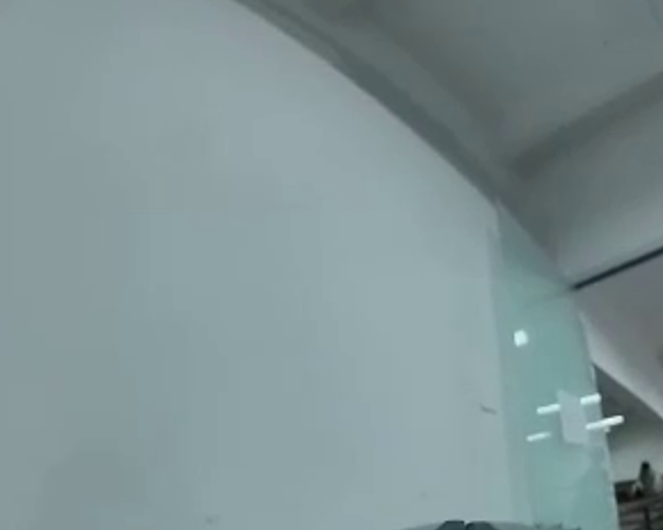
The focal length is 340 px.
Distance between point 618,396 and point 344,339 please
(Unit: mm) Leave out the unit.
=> 3438
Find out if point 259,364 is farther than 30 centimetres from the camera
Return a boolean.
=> true
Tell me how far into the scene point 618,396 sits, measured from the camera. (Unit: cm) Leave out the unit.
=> 249.1
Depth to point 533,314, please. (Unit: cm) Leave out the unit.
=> 137.3
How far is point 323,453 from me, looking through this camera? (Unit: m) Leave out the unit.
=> 0.649
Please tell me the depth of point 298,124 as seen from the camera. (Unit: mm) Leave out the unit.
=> 1113
